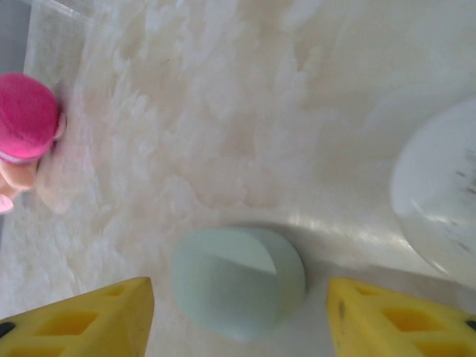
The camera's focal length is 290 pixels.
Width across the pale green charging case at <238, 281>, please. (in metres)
0.04 m

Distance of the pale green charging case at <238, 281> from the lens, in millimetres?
107 mm

